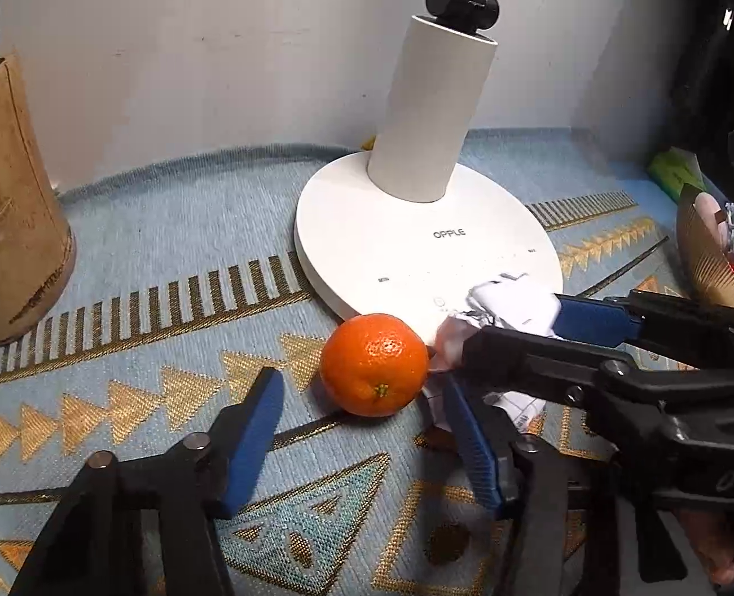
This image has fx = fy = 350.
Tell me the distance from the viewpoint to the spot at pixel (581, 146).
Depth: 13.5 in.
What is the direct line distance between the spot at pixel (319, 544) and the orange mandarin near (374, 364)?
It's about 2.7 in.
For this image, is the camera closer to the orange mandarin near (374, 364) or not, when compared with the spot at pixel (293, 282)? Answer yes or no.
Yes.
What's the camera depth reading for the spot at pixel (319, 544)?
Its depth is about 3.9 in.
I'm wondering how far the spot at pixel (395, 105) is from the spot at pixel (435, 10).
About 2.2 in apart.
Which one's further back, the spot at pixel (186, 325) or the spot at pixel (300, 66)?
Farther: the spot at pixel (300, 66)
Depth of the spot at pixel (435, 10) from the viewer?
The camera is 4.6 in from the spot at pixel (435, 10).
